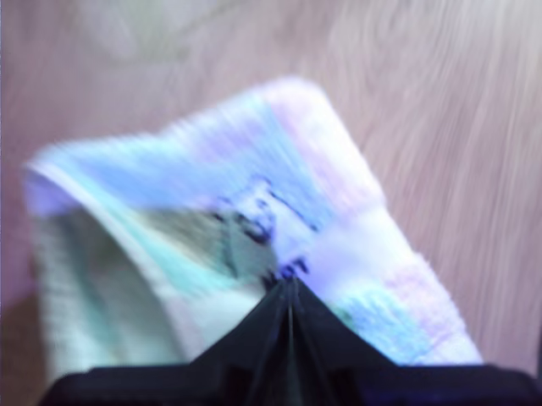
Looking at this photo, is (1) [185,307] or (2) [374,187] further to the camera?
(2) [374,187]

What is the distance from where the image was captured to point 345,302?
0.130m

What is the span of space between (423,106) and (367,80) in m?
0.030

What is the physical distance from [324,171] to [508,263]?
0.090 m

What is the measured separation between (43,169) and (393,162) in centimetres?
14.0

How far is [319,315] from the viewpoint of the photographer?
101 mm

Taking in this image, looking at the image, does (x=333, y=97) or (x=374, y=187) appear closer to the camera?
(x=374, y=187)

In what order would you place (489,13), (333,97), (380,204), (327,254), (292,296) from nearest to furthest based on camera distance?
(292,296) < (327,254) < (380,204) < (333,97) < (489,13)

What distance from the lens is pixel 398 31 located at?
0.206m

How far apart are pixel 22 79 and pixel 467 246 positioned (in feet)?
0.692

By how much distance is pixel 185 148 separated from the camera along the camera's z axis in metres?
0.146

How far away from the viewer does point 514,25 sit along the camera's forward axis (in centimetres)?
21.6

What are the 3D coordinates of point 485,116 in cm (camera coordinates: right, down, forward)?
(10.4, -4.6, 19.2)

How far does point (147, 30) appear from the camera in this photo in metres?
0.190

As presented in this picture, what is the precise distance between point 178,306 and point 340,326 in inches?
2.05

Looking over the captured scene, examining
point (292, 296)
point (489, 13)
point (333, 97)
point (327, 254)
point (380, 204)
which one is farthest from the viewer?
point (489, 13)

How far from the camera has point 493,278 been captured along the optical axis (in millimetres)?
162

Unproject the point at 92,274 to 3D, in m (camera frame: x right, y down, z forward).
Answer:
(-0.059, 0.021, 0.123)

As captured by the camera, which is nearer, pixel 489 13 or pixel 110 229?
pixel 110 229

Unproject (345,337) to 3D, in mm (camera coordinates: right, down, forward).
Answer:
(16, 31, 90)

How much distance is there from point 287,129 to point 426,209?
0.072 m

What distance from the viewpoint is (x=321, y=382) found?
7.9 cm

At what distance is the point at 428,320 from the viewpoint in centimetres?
13.7
